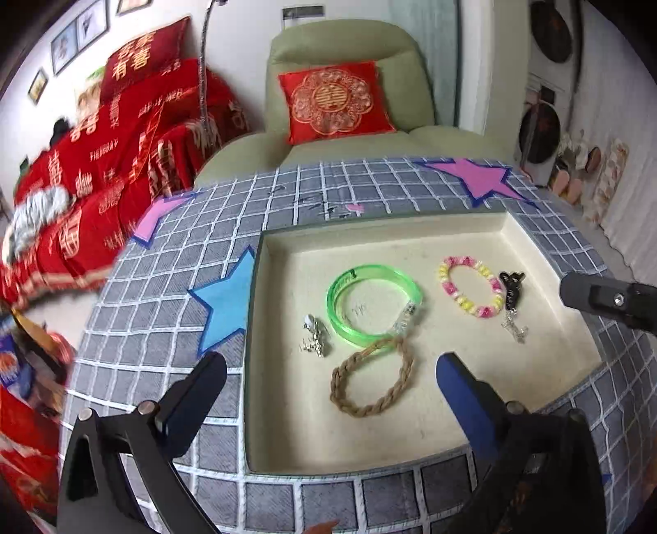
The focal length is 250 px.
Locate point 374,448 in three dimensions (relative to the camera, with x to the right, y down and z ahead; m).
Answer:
(0.028, 0.109, 0.138)

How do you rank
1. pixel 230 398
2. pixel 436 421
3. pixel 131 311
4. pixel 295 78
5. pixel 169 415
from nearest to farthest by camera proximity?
pixel 169 415, pixel 436 421, pixel 230 398, pixel 131 311, pixel 295 78

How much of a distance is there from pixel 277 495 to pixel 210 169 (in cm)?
74.8

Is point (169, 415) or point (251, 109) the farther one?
point (251, 109)

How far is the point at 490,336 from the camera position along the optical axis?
18.0 cm

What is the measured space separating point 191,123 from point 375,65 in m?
0.80

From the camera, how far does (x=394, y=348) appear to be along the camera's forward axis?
0.18m

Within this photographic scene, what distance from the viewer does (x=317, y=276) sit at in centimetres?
23.9

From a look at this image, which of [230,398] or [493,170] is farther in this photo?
[493,170]

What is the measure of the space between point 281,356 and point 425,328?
116 millimetres

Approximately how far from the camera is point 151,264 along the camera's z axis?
28.1 centimetres

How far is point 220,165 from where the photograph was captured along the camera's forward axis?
2.043 ft

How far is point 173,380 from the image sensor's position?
177 mm

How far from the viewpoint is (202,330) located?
0.21m

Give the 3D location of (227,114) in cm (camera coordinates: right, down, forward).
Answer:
(-55.9, -89.5, 106.5)

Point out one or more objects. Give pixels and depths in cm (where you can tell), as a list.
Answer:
- black hair clip (509, 288): 19.2 cm
- silver pendant (513, 327): 18.1 cm
- green bangle (372, 306)
- braided rope bracelet (372, 380)
- cream tray (509, 224): 24.7 cm
- pink-and-yellow bead bracelet (470, 291)

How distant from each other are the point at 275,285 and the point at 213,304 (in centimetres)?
6.7

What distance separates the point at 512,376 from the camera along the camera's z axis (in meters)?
0.15
